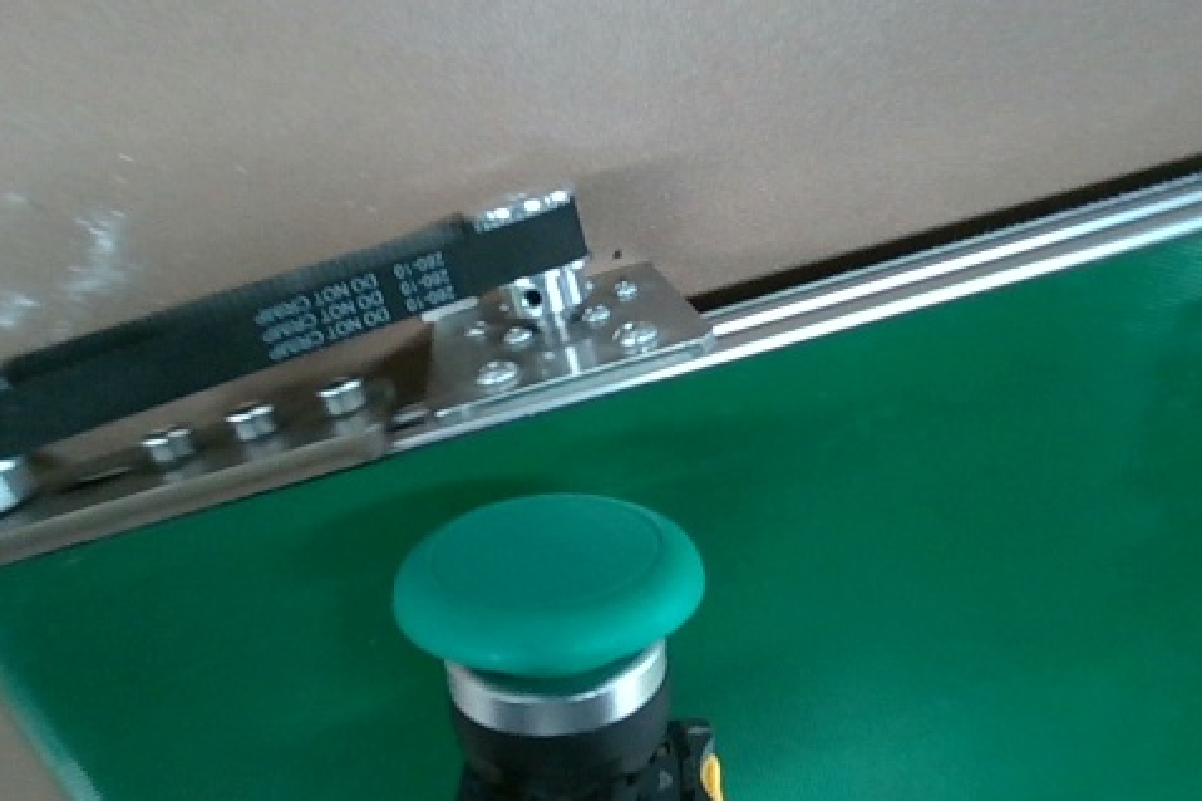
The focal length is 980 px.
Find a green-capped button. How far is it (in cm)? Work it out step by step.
Position in the image: (543, 583)
Opposite edges: (395, 586), (703, 586)
Size in the image = 703 - 395 = 308 px
Actual size: about 3.9 cm
Depth = focal length * actual size / size in the image = 980 * 3.9 / 308 = 12.4 cm
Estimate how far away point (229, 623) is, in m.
0.16
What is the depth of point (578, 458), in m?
0.16
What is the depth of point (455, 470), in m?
0.16
